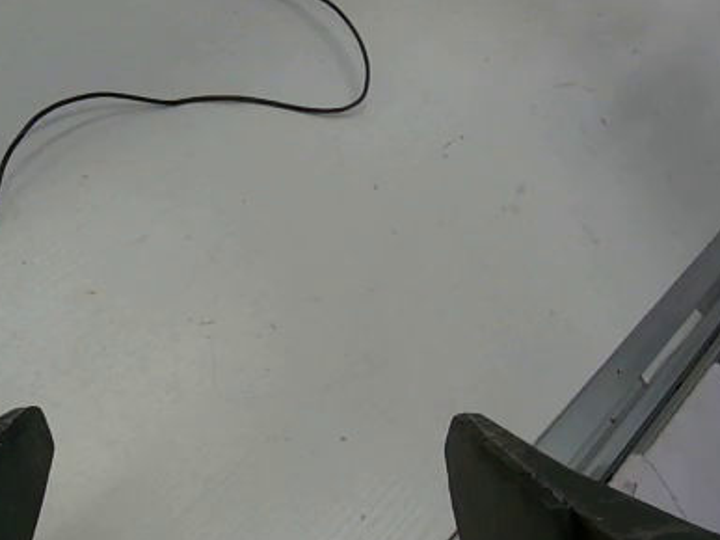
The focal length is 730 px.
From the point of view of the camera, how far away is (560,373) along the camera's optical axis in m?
0.42

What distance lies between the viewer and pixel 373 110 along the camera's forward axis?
17.84 inches

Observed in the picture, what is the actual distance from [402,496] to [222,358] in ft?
0.36

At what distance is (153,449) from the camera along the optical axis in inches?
12.33

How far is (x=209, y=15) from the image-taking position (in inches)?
17.27

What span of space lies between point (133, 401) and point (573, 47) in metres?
0.40

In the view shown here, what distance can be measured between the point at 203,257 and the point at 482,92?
0.23 meters

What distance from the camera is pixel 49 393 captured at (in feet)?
1.01

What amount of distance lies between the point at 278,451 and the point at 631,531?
26.5 centimetres

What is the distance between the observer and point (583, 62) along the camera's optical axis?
1.794 ft

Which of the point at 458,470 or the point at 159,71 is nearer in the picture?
the point at 458,470

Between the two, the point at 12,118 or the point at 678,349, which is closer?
the point at 12,118

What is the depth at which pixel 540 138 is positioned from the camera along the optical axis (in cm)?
49.6

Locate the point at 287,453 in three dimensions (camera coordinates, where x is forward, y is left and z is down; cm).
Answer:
(33.7, 3.4, 8.6)

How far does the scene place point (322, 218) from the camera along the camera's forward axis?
0.40m

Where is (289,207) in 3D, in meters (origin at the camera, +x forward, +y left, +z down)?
(0.399, 0.039, -0.033)

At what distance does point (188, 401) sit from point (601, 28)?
16.58 inches

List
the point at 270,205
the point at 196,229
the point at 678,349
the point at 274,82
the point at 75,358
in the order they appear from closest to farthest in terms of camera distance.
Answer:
1. the point at 75,358
2. the point at 196,229
3. the point at 270,205
4. the point at 274,82
5. the point at 678,349

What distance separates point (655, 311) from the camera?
0.47 meters

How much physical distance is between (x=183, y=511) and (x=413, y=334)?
15.4cm

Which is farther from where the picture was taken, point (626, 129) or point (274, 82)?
point (626, 129)

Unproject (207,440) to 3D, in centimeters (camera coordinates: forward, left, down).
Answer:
(32.5, 7.0, 7.8)

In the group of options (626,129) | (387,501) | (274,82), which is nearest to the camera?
(387,501)
